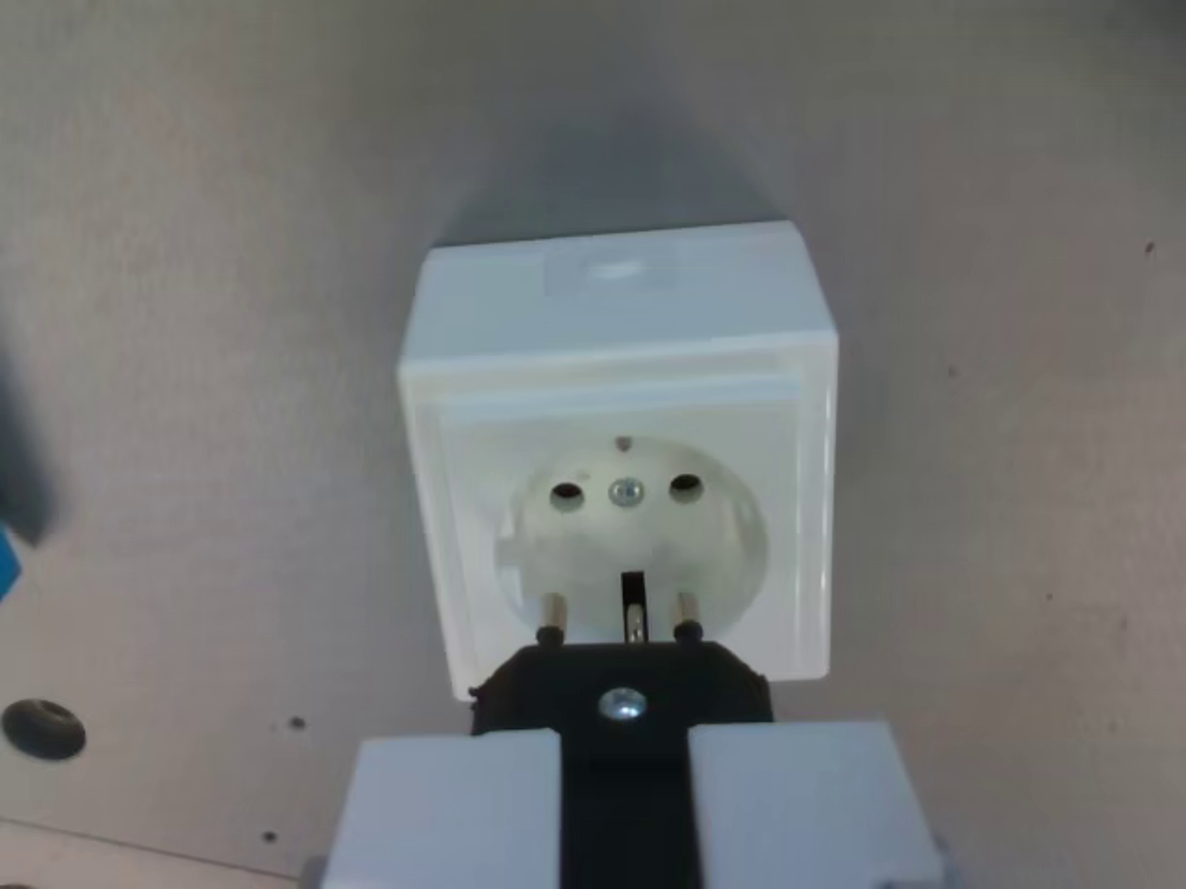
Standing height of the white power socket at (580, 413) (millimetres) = 51
